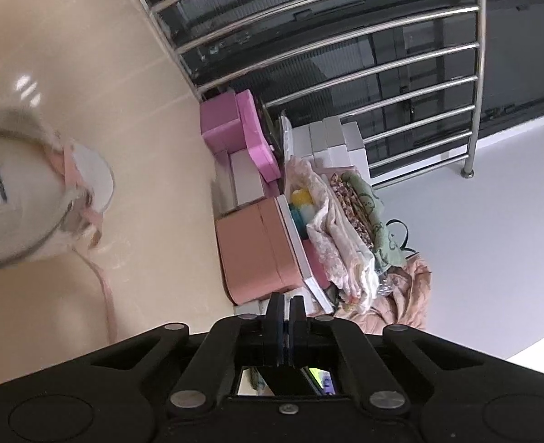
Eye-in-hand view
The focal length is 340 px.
depth diff the spot at pixel <505, 95> - the spot at pixel <263, 131>: 340mm.
the spot at pixel <413, 266> depth from viewpoint: 1032mm.
the spot at pixel <306, 64> distance to camera: 859mm.
